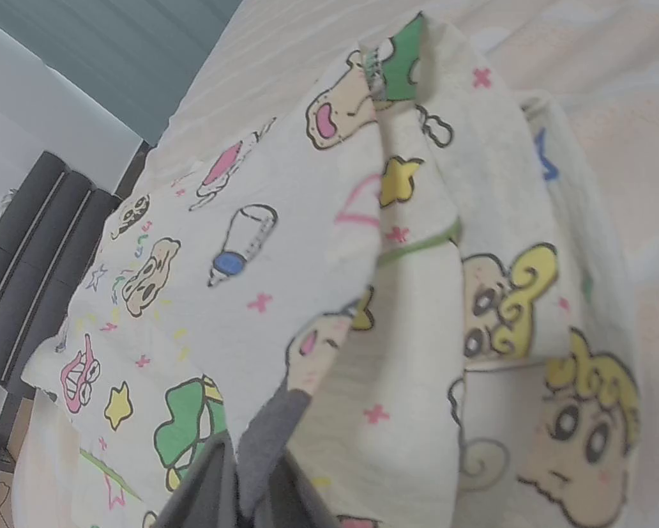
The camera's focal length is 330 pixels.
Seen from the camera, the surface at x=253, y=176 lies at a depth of 16.0 centimetres.
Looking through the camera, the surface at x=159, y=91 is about 157.8 centimetres away.
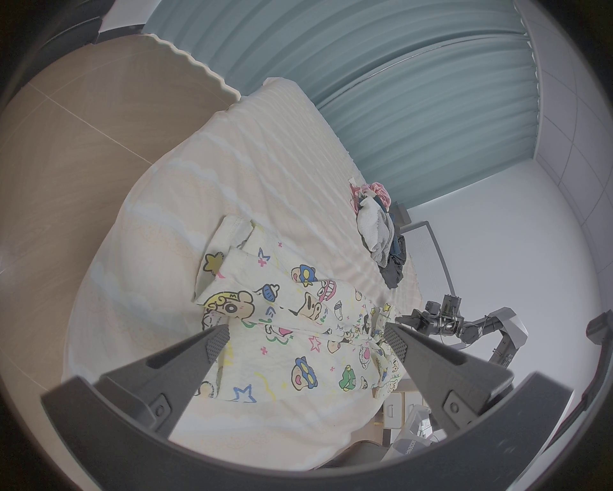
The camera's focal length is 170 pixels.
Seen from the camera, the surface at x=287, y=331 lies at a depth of 17.3 centimetres.
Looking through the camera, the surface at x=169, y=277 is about 10.9 centimetres away.
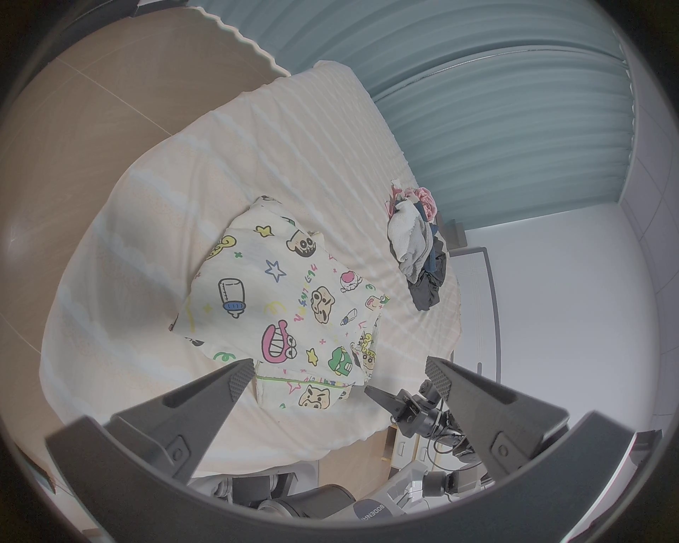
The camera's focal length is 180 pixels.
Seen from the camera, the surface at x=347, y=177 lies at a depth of 43.0 centimetres.
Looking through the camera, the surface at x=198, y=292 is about 14.1 centimetres away.
